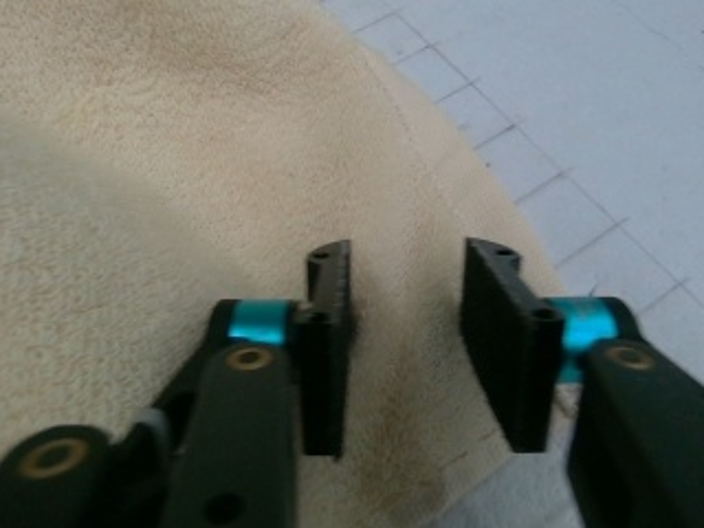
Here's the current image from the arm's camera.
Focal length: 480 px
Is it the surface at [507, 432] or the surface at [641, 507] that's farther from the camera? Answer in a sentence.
Of the surface at [507, 432] and the surface at [641, 507], the one farther from the camera is the surface at [507, 432].

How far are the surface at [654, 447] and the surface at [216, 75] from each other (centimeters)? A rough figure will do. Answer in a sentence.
A string stretched from the surface at [654, 447] to the surface at [216, 75] would measure 13 centimeters.

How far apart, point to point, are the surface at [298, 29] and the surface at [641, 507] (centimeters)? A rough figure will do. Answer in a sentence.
The surface at [298, 29] and the surface at [641, 507] sit about 13 centimeters from each other.

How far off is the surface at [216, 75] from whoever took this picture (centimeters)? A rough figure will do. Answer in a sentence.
The camera sees the surface at [216, 75] at a depth of 14 centimeters.

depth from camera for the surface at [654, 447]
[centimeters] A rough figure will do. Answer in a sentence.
Along the camera's viewing axis, the surface at [654, 447] is 5 centimeters out.

